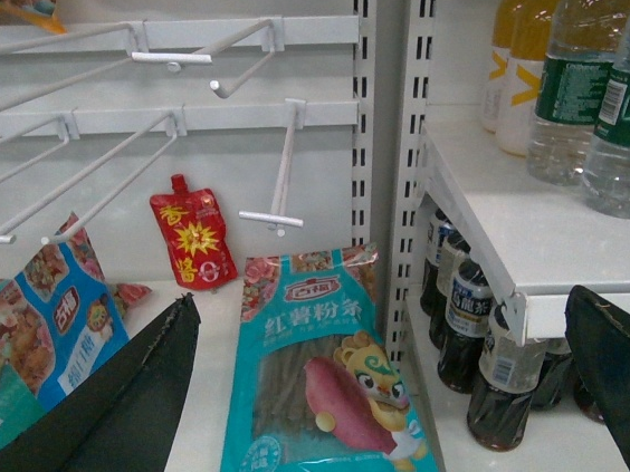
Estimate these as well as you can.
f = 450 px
Horizontally, the teal noodle packet is offset from the gripper to the left.
In the camera picture, the jaws need to travel toward the teal noodle packet by going down.
To be level with the teal noodle packet, the gripper must still advance 252 mm.
